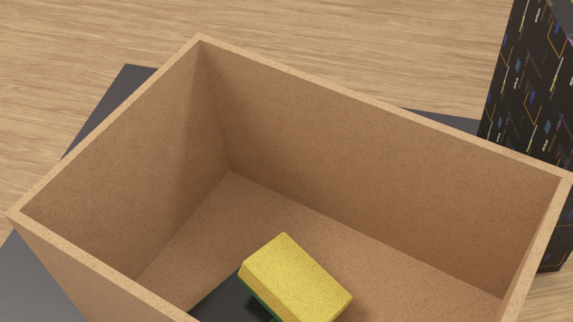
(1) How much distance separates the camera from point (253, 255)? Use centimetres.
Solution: roughly 61.0 cm
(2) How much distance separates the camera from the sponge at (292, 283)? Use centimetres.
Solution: roughly 60.2 cm
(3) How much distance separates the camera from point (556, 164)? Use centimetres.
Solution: roughly 51.5 cm
